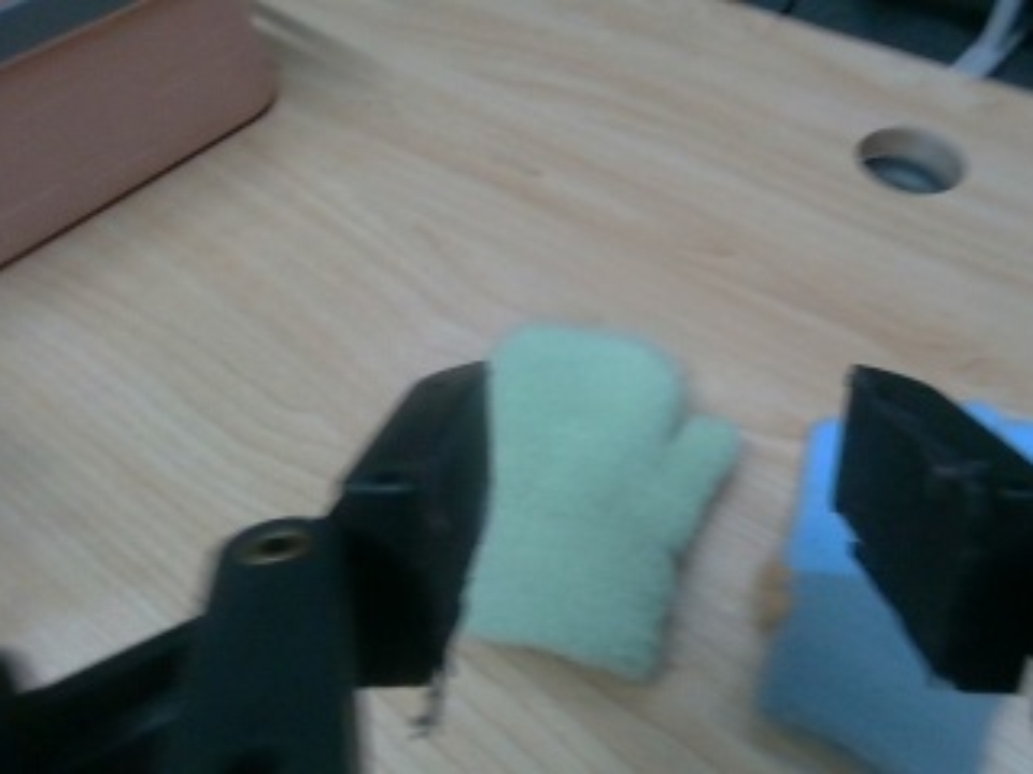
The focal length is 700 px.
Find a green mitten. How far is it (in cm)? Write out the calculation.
Location: (608, 462)
Edge pixels: (548, 649), (632, 340)
Apparent span = √((632 - 548)² + (649 - 340)²) = 320 px
Actual span ≈ 10.1 cm
Distance = focal length × actual span / apparent span = 700 × 10.1 / 320 = 22.1 cm
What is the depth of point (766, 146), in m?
0.34
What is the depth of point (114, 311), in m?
0.28
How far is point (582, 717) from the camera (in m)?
0.19
